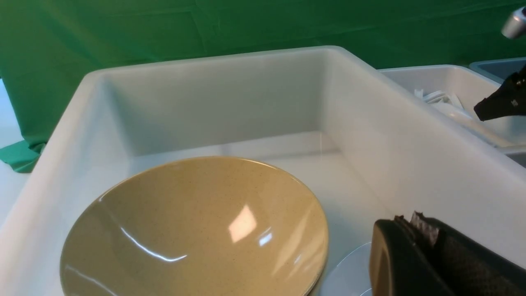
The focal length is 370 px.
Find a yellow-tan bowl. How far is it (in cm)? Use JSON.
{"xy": [197, 230], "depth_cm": 41.2}
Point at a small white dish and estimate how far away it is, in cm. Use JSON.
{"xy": [349, 276], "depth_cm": 38.3}
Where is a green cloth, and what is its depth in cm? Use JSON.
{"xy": [164, 33], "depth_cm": 59.0}
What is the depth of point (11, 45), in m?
0.56
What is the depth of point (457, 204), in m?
0.35
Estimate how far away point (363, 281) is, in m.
0.38
